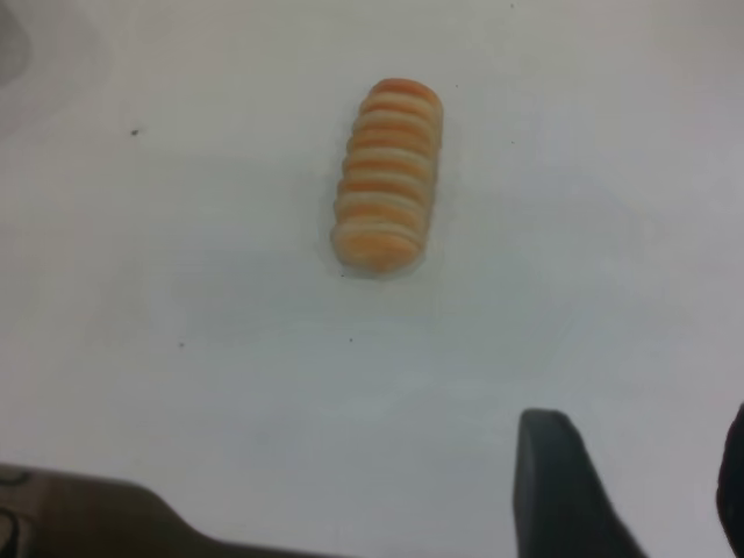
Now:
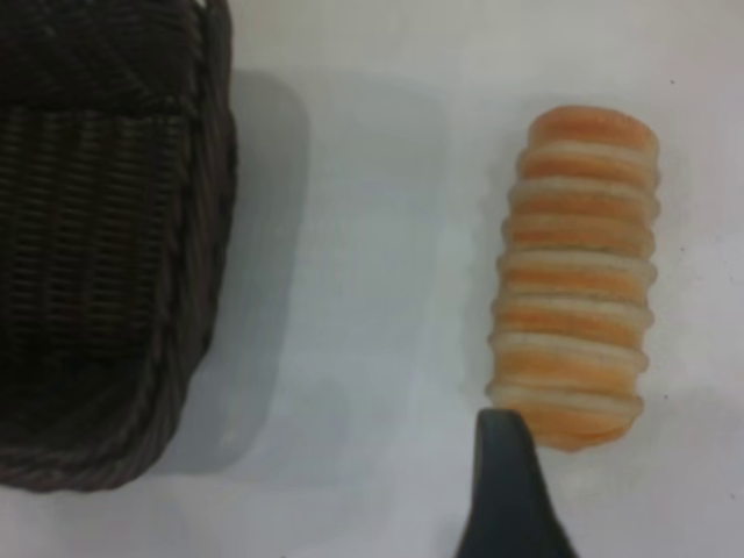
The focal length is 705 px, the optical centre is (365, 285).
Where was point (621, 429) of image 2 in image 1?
[411, 249]
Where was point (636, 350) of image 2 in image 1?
[423, 207]
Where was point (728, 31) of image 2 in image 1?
[491, 61]
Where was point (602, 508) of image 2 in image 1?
[402, 317]
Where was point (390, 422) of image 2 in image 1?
[265, 266]
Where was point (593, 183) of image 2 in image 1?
[402, 114]
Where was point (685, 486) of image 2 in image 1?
[454, 304]
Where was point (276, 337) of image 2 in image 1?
[189, 212]
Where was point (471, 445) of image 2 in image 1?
[320, 280]
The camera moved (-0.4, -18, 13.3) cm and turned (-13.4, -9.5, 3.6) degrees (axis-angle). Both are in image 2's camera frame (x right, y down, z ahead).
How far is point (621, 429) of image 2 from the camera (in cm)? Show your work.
Same point in image 1: (411, 249)
Lens distortion: small
Corrected for the turn = (411, 249) rotated by (13.4, 9.5, -3.6) degrees = (528, 68)
Parallax in y = 68 - 429 = -361 px
Pixels from centre = 68 - 285 = -217 px
Depth = (focal length · move down - pixels from centre · move ahead) / parallax = (705 · (-18) - (-217) · 13.3) / (-361) = (-12690 - (-2886.1)) / (-361) = -9803.9 / (-361) = 27.2 cm
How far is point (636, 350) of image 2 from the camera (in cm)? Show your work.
Same point in image 1: (423, 207)
Lens distortion: small
Corrected for the turn = (423, 207) rotated by (13.4, 9.5, -3.6) degrees = (540, 19)
Parallax in y = 19 - 350 = -331 px
Pixels from centre = 19 - 285 = -266 px
Depth = (focal length · move down - pixels from centre · move ahead) / parallax = (705 · (-18) - (-266) · 13.3) / (-331) = (-12690 - (-3537.8)) / (-331) = -9152.2 / (-331) = 27.7 cm
